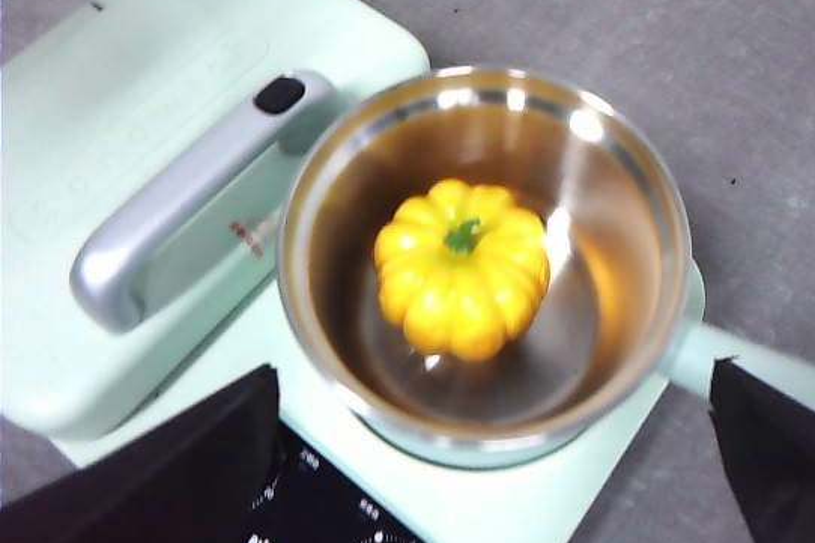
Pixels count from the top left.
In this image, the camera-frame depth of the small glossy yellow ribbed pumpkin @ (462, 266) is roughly 0.289 metres.
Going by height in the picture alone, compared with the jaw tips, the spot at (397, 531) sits lower.
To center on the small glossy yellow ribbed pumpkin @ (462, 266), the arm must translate left.
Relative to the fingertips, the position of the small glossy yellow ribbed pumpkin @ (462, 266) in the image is higher.
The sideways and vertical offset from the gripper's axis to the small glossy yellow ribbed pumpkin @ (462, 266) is 0.014 metres left and 0.050 metres down.
